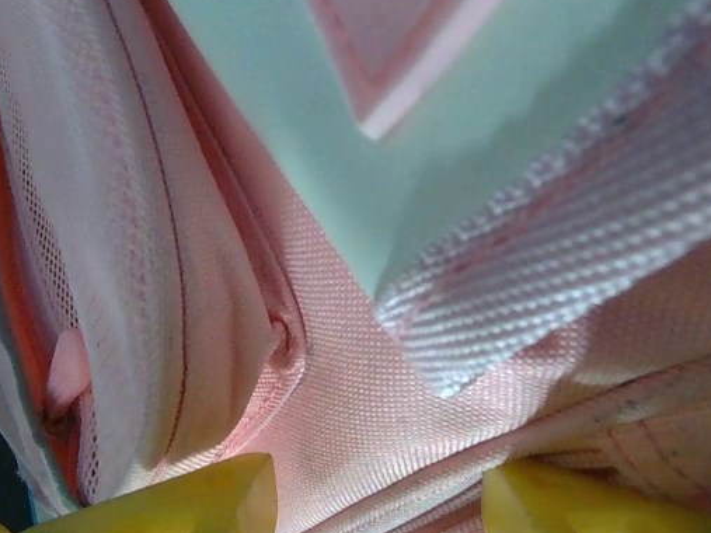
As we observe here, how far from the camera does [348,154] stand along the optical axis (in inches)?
2.98

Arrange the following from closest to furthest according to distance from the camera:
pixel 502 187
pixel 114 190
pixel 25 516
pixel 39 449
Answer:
1. pixel 502 187
2. pixel 114 190
3. pixel 39 449
4. pixel 25 516

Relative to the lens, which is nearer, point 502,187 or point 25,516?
point 502,187

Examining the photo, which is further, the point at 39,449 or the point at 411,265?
the point at 39,449

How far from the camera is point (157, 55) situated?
0.097m

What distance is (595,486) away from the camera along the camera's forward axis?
0.241ft

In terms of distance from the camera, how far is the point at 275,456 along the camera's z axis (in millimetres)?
117

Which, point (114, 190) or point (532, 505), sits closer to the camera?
point (532, 505)

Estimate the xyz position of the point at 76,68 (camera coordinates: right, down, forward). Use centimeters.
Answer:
(-4.9, -3.5, 9.7)

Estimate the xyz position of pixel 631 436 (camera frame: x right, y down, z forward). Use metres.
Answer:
(0.038, 0.024, 0.074)

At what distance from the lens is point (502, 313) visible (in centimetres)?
6.4

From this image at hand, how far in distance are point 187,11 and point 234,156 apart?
0.024 metres

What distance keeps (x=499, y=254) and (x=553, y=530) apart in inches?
1.32

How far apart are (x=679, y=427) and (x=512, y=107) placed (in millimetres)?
48

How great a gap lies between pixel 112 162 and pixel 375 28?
53 millimetres

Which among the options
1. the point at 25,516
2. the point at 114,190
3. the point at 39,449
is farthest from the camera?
the point at 25,516

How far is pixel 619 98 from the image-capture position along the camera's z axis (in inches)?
2.04

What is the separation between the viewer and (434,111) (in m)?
0.066

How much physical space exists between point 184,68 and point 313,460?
0.256ft

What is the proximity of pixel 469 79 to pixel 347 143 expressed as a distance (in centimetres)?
2.0

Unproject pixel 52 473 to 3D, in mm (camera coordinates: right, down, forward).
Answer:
(-68, 46, 123)

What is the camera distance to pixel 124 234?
95 mm

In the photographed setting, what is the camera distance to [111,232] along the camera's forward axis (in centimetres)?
9.7
